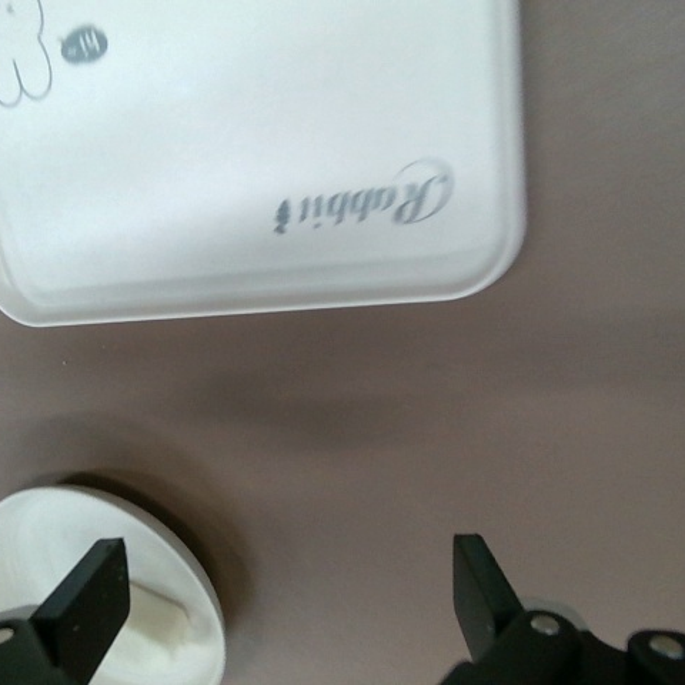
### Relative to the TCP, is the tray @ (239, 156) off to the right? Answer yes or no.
no

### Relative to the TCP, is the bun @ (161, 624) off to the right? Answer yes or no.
no

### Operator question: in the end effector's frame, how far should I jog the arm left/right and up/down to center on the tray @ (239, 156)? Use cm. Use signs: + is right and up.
-3.1, 13.8

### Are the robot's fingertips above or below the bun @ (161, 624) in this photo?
above

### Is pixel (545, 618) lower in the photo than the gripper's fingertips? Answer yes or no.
yes

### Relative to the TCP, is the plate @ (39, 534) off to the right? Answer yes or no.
no

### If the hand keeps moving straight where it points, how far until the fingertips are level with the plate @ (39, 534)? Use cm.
21.7

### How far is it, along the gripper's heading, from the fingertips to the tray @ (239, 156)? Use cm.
11.9

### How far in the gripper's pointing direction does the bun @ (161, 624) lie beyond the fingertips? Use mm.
199

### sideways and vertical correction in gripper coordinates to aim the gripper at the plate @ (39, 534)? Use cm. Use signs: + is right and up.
-19.2, -10.1

